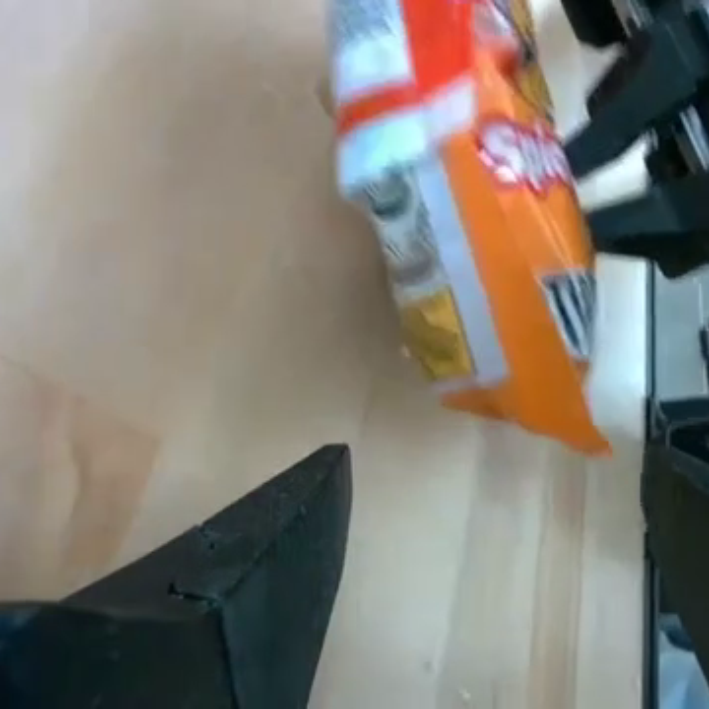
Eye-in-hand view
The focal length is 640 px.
tool tip to the orange Spicy Chicken packet along axis - 1.1 inches.
Fingers up or down in cam image for the orange Spicy Chicken packet - Up.
